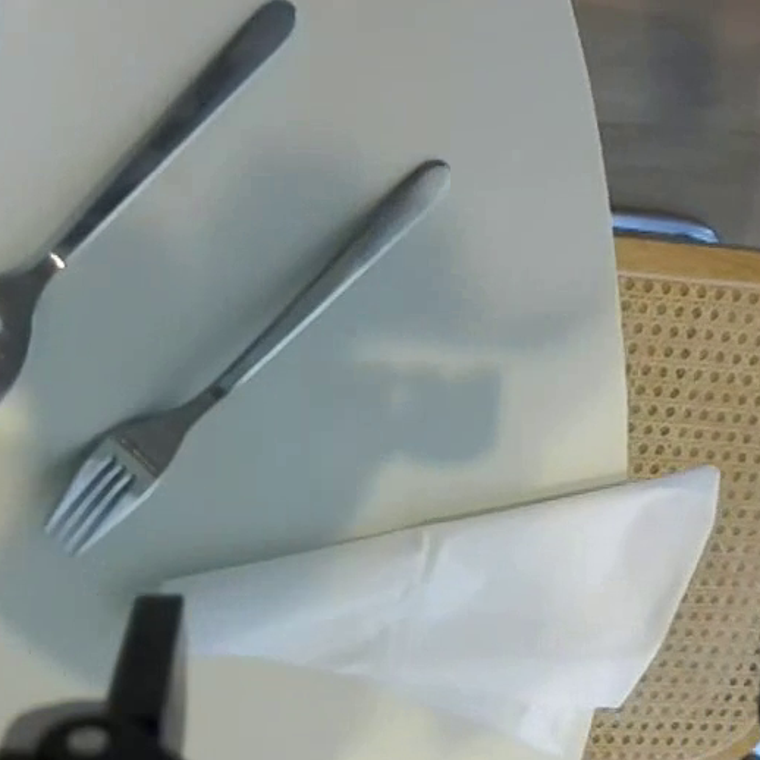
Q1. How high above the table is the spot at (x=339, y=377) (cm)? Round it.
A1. about 0 cm

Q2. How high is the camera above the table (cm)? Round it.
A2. about 38 cm

